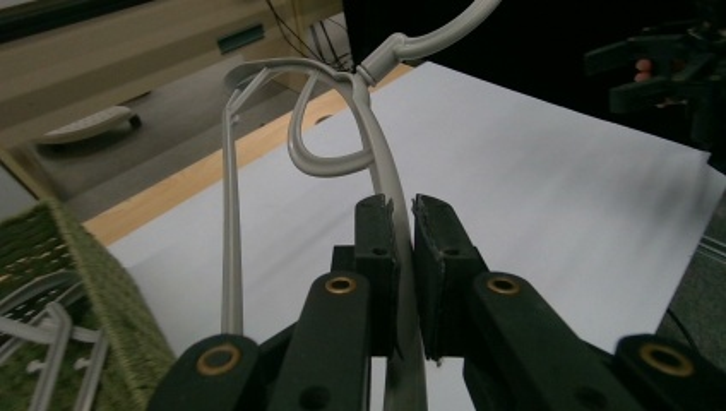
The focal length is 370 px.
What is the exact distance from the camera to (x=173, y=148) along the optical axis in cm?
162.6

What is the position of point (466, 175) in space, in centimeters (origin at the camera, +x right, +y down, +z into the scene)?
(13.8, -3.9, 49.0)

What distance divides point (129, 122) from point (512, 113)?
184.7 cm

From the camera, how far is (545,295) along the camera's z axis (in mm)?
360

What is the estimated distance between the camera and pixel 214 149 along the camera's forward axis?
5.244 ft

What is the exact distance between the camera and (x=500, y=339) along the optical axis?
0.06 metres

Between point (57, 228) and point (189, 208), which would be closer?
point (57, 228)

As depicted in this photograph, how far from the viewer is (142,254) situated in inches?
16.89

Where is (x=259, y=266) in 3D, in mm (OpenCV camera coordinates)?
(-112, 68, 407)

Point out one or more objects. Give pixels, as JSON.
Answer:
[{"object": "hanger", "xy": [384, 168]}]

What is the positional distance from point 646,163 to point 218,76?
2.12 meters

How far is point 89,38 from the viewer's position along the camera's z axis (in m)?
1.17

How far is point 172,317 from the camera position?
0.37 meters

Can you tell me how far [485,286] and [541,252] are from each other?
0.37 metres

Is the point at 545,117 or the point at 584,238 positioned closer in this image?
the point at 584,238

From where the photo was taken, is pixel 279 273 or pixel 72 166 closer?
pixel 279 273

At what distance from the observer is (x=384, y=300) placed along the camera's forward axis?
3.15 inches
